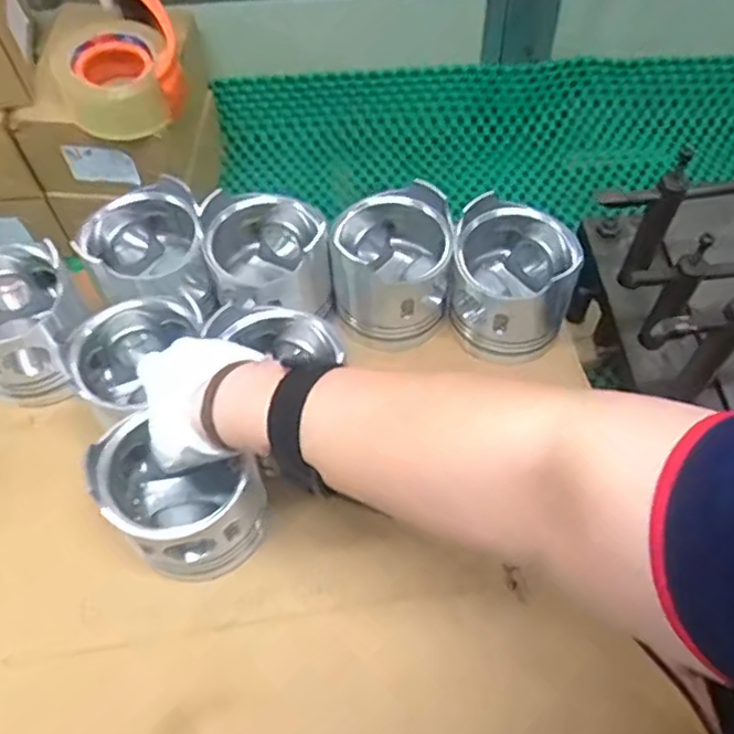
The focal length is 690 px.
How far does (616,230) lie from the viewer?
665 millimetres

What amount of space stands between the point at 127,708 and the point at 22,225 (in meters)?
0.597

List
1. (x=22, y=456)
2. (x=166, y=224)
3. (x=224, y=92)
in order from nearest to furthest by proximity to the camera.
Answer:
(x=22, y=456) → (x=166, y=224) → (x=224, y=92)

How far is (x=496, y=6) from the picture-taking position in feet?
2.927

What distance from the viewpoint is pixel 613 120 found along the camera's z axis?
1.069m

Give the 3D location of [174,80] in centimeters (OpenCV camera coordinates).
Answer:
(-18.8, -28.1, 70.0)

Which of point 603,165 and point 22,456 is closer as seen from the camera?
point 22,456

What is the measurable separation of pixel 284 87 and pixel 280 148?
8.6cm

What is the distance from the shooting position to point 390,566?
502mm

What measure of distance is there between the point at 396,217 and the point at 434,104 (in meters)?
0.432

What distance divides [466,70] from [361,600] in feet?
2.501

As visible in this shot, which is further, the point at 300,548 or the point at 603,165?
the point at 603,165

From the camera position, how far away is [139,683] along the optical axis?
48.2 cm

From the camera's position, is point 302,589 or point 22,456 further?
point 22,456

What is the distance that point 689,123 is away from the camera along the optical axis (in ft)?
3.638

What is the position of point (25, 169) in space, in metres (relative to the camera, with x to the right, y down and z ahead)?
(-0.368, -0.212, 0.771)

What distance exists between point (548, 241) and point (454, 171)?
17.38 inches

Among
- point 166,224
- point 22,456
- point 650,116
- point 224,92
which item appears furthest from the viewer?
point 650,116

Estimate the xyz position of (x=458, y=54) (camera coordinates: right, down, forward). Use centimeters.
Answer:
(12.9, -43.7, 98.4)

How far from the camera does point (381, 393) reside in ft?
1.108

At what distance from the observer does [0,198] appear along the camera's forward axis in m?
0.809

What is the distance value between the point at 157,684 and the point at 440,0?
0.889 m

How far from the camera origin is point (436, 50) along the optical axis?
39.77 inches
